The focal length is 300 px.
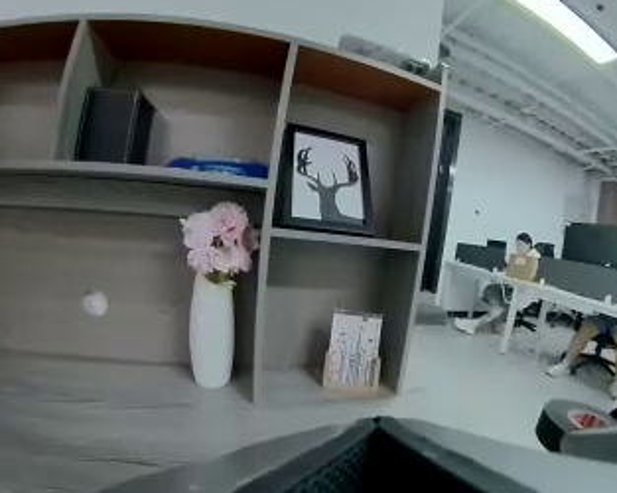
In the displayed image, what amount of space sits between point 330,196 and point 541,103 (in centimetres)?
387.2

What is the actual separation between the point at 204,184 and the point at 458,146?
145.62 inches

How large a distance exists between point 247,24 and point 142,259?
45.6 cm

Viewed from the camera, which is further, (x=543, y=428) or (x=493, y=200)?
(x=493, y=200)

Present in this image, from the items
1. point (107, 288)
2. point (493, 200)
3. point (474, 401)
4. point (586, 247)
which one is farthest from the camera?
point (493, 200)

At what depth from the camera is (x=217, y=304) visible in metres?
0.464

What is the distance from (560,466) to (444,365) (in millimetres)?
2376

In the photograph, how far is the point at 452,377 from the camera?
1.849 m

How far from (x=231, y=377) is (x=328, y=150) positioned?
0.440 metres

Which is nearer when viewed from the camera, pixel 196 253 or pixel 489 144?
pixel 196 253

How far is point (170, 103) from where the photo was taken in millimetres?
494

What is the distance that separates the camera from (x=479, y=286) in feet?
10.772

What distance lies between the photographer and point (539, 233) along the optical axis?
11.435ft

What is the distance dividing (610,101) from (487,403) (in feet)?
11.115

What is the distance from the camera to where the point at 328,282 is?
22.71 inches

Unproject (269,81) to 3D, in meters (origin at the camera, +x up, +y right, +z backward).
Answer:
(0.297, -0.078, -0.517)

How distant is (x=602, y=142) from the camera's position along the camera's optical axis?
9.422ft

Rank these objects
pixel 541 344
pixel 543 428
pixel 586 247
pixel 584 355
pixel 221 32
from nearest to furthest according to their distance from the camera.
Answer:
1. pixel 543 428
2. pixel 221 32
3. pixel 586 247
4. pixel 584 355
5. pixel 541 344

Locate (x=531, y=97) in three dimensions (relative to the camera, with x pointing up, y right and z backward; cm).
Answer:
(182.7, 249.7, -270.8)

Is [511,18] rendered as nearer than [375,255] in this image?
No

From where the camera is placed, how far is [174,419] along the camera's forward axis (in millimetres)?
378

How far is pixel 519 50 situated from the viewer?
201.3cm

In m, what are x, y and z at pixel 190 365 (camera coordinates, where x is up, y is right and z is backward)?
(-0.219, -0.229, -0.532)
